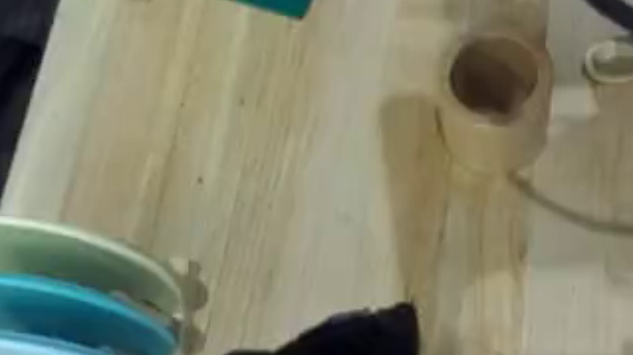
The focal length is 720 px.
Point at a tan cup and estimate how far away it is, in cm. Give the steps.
Pixel: (495, 86)
Endpoints: (485, 171), (503, 31)
Size in the image = sqrt((503 - 485)^2 + (171 - 31)^2) = 141 px
True size: about 7.2 cm
Depth = focal length * true size / size in the image = 720 * 7.2 / 141 = 36.8 cm
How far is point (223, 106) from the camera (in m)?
0.435
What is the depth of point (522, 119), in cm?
35.0
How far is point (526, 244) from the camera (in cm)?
39.0
